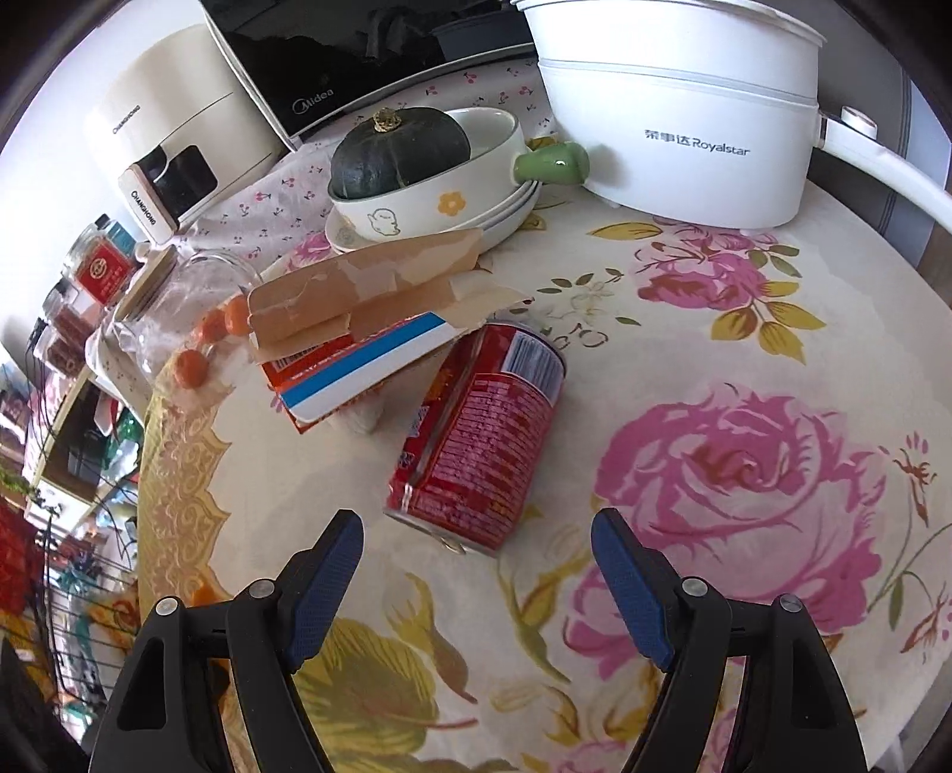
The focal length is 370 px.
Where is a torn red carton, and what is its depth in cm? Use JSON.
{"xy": [357, 363], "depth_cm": 12.0}
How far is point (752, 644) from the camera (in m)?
0.06
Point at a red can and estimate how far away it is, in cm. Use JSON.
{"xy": [482, 440], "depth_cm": 12.3}
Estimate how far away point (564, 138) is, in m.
0.21
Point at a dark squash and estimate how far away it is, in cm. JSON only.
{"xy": [398, 151], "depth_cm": 17.7}
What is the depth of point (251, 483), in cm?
20.5
